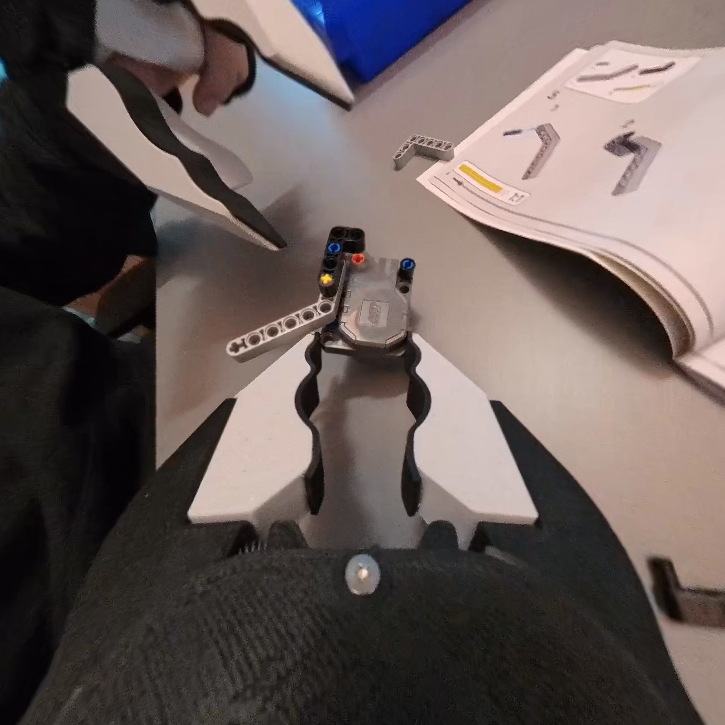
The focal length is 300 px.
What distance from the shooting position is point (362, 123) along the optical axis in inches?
10.39

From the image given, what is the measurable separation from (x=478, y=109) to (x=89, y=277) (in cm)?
37.5

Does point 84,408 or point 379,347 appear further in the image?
point 84,408

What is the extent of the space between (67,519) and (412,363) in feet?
0.760

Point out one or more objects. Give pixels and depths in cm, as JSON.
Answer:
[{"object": "lego assembly", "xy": [372, 314], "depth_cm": 13.2}, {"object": "loose grey L-beam", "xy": [424, 151], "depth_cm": 21.4}, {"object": "long grey angled beam", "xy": [283, 329], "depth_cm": 12.6}, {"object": "open instruction booklet", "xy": [588, 176], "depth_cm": 14.4}]

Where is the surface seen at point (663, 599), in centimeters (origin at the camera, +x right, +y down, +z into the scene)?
(9.5, 7.5, 9.7)

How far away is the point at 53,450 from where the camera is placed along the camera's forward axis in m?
0.196

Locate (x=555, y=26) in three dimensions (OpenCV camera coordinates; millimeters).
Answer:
(133, -232, 210)

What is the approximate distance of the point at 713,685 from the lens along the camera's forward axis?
0.087 metres

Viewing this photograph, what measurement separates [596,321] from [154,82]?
0.775 feet

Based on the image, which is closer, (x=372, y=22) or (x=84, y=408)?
(x=84, y=408)

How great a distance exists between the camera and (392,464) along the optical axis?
0.485 feet

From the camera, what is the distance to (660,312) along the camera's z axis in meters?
0.105

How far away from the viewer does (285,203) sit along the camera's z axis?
0.269 meters

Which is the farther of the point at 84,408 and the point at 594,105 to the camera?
the point at 84,408

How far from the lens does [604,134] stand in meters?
0.157

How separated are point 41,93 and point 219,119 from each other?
34.9cm

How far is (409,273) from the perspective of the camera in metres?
0.139
